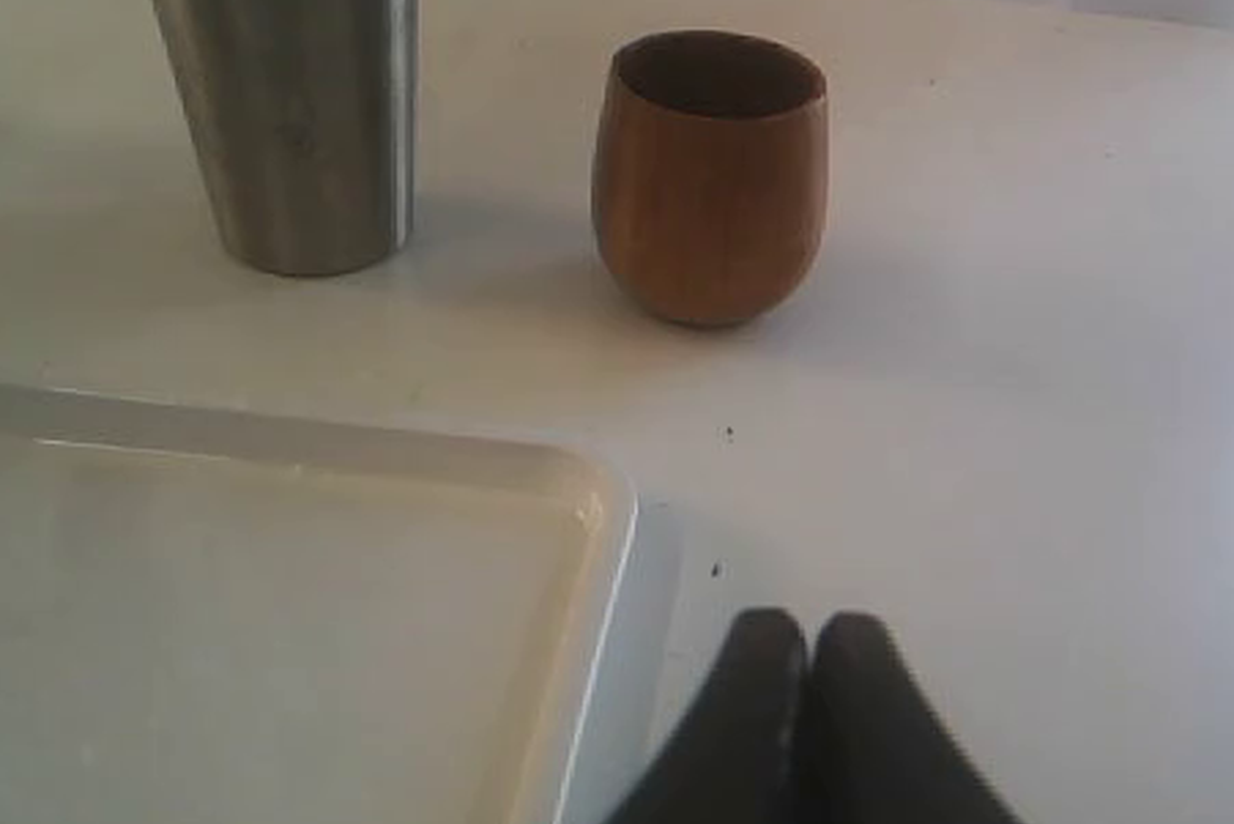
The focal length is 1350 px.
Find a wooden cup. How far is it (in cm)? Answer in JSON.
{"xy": [710, 168], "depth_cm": 39.4}
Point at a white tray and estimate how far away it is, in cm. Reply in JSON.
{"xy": [261, 666], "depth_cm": 31.2}
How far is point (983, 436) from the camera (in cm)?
40.8
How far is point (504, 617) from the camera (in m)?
0.330
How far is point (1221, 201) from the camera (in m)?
0.552
